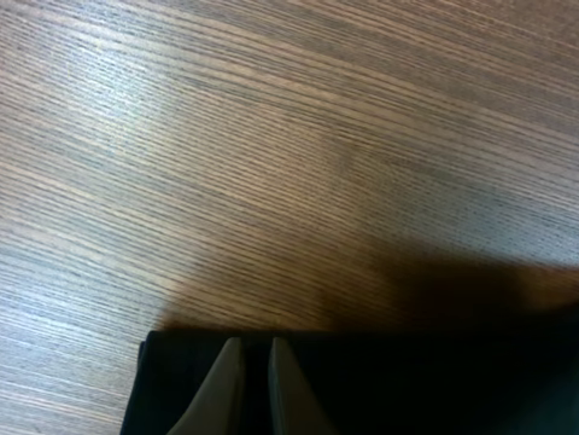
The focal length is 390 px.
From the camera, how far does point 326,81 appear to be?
17.0 cm

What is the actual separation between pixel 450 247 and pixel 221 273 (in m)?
0.111

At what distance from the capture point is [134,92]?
163 mm

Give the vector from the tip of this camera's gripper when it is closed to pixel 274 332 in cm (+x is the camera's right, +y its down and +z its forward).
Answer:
(0.0, 2.4, 10.1)

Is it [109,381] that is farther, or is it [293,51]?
[109,381]

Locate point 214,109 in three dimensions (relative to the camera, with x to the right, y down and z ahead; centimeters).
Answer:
(-3.3, -4.7, 16.8)

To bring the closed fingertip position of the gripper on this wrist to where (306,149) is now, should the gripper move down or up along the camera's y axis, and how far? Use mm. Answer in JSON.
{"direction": "up", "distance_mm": 64}

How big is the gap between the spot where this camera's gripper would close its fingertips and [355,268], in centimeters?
10.5

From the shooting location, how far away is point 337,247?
0.617 ft

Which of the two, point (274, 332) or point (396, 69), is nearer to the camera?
point (396, 69)

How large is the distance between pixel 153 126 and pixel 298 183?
2.70 inches

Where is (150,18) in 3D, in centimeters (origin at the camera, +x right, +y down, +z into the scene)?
(-5.7, -8.2, 15.7)

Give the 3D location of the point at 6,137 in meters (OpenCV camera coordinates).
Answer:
(-0.125, -0.035, 0.163)

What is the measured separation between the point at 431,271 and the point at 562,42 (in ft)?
0.371

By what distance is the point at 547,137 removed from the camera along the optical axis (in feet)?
0.604

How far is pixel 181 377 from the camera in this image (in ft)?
0.632

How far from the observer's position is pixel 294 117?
0.172 metres

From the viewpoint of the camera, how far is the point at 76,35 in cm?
15.6

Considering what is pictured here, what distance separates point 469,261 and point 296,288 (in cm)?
8.5

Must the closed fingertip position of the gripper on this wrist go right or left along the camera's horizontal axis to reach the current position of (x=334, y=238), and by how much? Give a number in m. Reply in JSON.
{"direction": "right", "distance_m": 0.029}

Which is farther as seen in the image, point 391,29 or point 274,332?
point 274,332

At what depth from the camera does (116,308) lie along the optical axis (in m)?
0.186

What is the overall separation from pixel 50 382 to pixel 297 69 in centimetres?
19.7

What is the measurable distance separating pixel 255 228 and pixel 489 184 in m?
0.110

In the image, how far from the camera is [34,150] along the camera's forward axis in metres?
0.165
